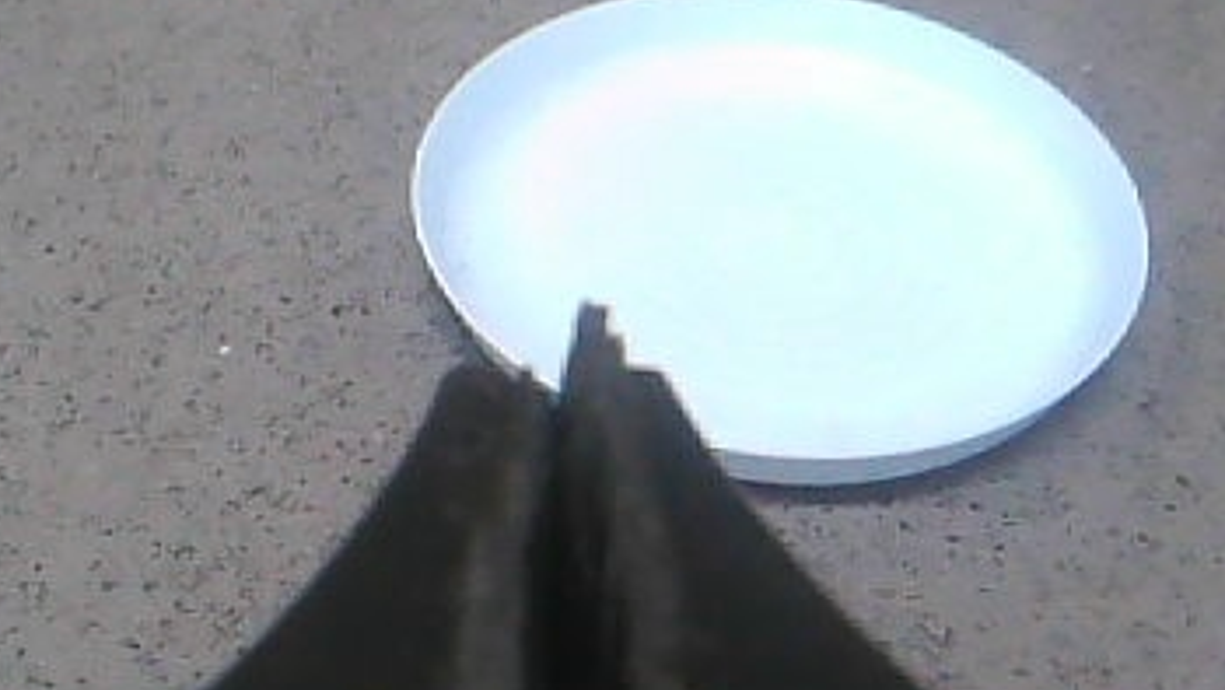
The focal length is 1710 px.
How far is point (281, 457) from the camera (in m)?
0.386
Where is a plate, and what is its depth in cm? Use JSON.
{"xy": [834, 215], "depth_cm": 46.0}
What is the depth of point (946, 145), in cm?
48.0
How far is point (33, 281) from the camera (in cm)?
43.0
